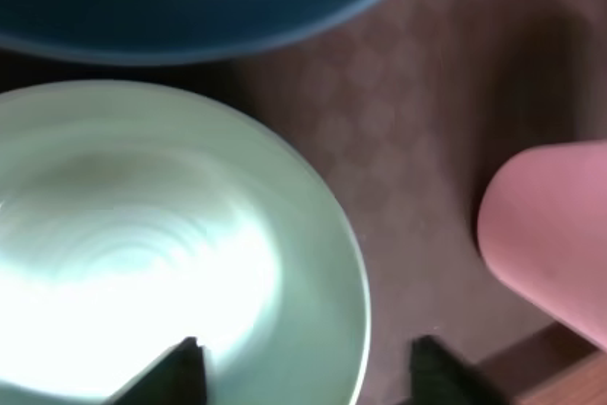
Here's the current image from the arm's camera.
Quick sanity check: is the pale mint bowl at (93, 222) closer than 100 mm to the end effector tips?
yes
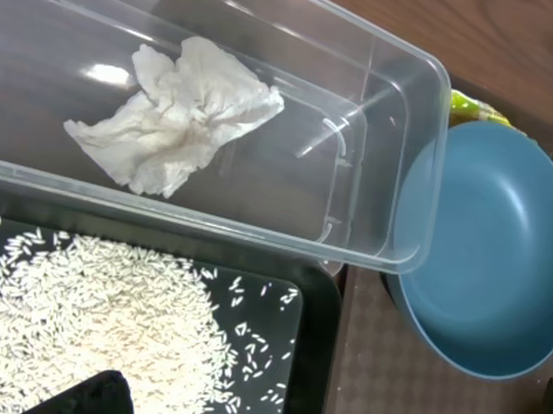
Quick sanity check: is the rice at (98, 307) closer than 120 mm to the end effector tips?
no
